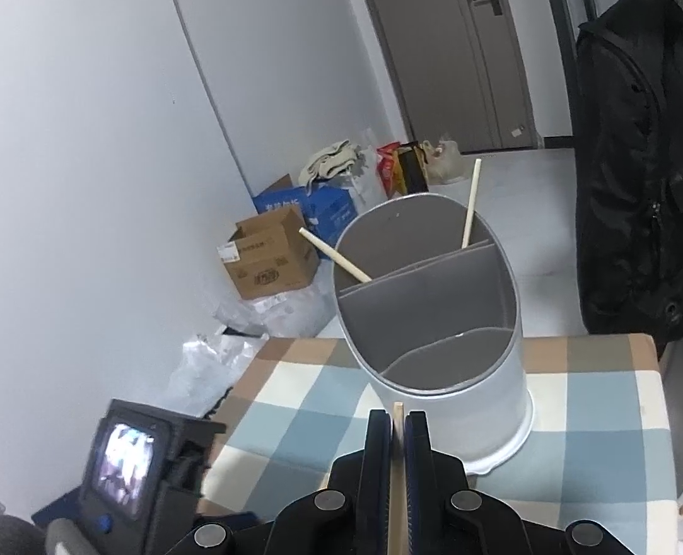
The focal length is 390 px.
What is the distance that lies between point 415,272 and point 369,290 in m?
0.032

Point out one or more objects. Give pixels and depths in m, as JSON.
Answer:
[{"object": "small lit screen", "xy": [127, 463], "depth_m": 0.165}, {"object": "holder", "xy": [451, 339], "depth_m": 0.223}, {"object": "black backpack", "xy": [639, 169], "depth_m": 0.273}]

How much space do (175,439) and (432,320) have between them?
0.586 feet

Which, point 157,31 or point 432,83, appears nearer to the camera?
point 157,31

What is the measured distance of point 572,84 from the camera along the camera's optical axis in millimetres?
689

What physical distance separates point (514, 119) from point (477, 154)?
340mm

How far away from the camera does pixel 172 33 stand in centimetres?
109.3

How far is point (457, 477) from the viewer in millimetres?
79

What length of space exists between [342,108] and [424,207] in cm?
194.9

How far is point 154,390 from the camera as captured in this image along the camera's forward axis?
105.8 cm

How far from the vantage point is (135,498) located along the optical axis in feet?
0.476

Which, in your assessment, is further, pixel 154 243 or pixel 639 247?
pixel 154 243

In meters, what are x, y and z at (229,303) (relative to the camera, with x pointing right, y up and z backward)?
(-0.390, -0.083, -1.306)

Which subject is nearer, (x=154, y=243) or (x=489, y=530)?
(x=489, y=530)

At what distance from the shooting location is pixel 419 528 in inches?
2.47

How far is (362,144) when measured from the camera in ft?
7.109

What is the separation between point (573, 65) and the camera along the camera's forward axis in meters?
0.660

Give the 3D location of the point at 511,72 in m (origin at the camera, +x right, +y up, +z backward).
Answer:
(0.952, 1.268, -1.938)
